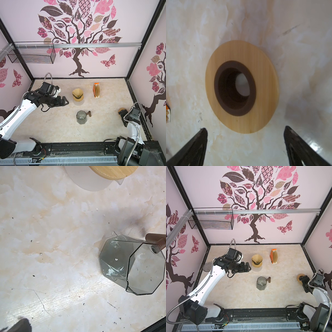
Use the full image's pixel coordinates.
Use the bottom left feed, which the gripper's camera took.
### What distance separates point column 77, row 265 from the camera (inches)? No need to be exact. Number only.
13

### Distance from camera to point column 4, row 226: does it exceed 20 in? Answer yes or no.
No.

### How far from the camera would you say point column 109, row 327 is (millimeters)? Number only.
359

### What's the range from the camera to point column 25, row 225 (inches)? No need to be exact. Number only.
11

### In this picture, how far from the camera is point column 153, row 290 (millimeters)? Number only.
265

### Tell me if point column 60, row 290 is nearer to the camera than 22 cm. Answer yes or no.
No.

